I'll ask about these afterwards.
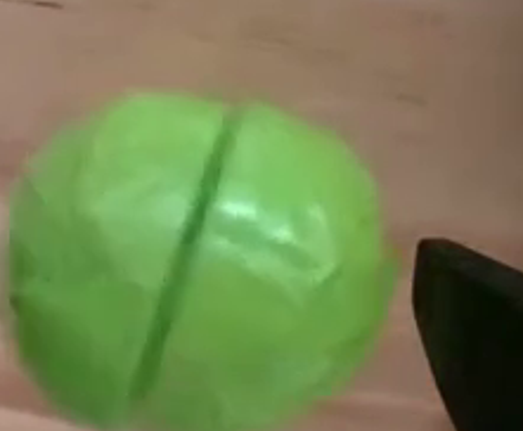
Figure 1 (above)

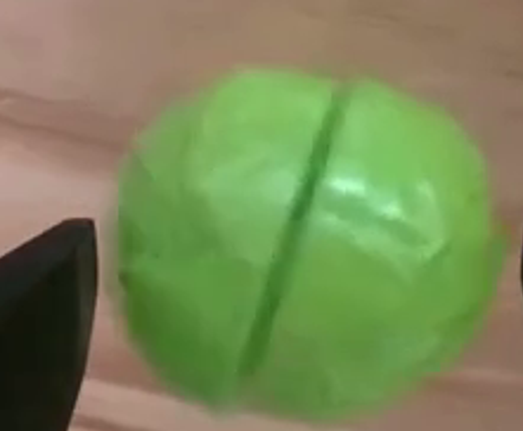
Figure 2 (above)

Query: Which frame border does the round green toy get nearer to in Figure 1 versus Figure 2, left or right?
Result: Left
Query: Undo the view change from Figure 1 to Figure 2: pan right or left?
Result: Right
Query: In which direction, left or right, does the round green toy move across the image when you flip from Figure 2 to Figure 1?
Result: Left
